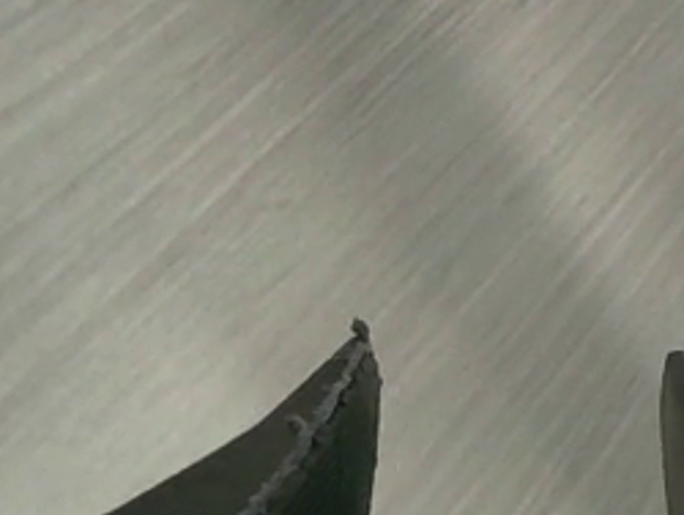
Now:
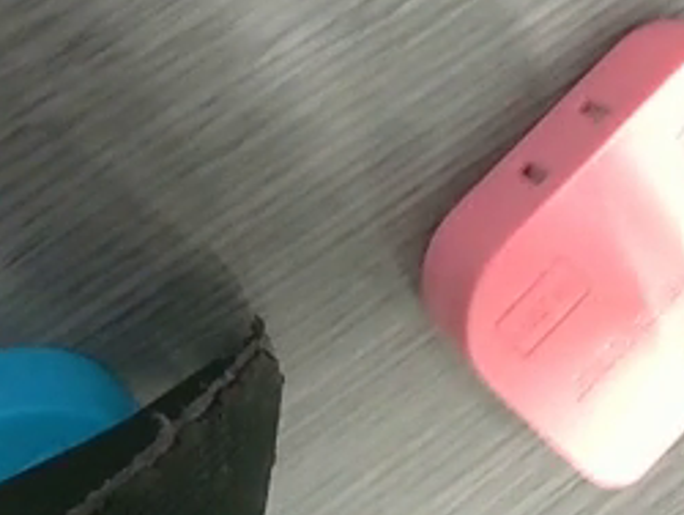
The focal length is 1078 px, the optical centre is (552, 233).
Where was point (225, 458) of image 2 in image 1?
on the gripper
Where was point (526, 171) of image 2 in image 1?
out of view
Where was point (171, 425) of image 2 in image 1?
on the gripper
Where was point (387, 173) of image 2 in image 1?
out of view
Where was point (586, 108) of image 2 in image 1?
out of view
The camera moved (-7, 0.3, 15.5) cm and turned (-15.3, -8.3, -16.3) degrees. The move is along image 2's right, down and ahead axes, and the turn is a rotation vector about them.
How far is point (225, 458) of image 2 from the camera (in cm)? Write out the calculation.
In image 1: it moves with the camera, so can't triangulate
Estimated depth ≈ 12.2 cm
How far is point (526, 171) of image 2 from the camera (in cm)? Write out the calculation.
In image 1: out of view, so can't triangulate
Estimated depth ≈ 15.8 cm
